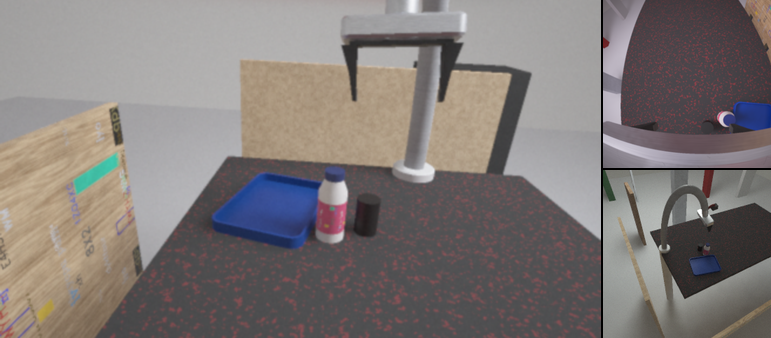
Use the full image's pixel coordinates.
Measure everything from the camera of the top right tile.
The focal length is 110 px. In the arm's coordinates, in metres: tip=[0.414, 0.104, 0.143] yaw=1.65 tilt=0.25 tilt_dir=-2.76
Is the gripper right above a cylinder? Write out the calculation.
Cylinder: at (707, 127)
Spot straight below the gripper: (702, 117)
Offset right in the image: about 0.018 m
Offset up in the image: about -0.025 m
Image right, in the arm's axes = (cos(yaw), sin(yaw)) = (cos(1.65), sin(1.65)) = (-0.079, 0.997)
Image up, in the arm's axes = (-sin(yaw), cos(yaw)) = (-0.997, -0.079)
Move = offset right * image right + offset up * image up = 0.018 * (-0.079, 0.997) + (-0.025) * (-0.997, -0.079) = (0.024, 0.020) m
Target = tip + move = (0.414, 0.104) + (0.024, 0.020) = (0.438, 0.124) m
Length of the move = sqrt(0.024^2 + 0.020^2) = 0.031 m
Lined up (within 0.02 m)? 0.031 >= 0.02, so no
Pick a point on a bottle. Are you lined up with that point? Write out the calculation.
Bottle: at (726, 118)
Spot straight below the gripper: (702, 117)
Offset right in the image: about 0.066 m
Offset up in the image: about 0.005 m
Image right, in the arm's axes = (cos(yaw), sin(yaw)) = (cos(1.65), sin(1.65)) = (-0.079, 0.997)
Image up, in the arm's axes = (-sin(yaw), cos(yaw)) = (-0.997, -0.079)
Move = offset right * image right + offset up * image up = 0.066 * (-0.079, 0.997) + 0.005 * (-0.997, -0.079) = (-0.010, 0.065) m
Target = tip + move = (0.414, 0.104) + (-0.010, 0.065) = (0.404, 0.169) m
Length of the move = sqrt((-0.010)^2 + 0.065^2) = 0.066 m
Lined up (within 0.02 m)? 0.066 >= 0.02, so no
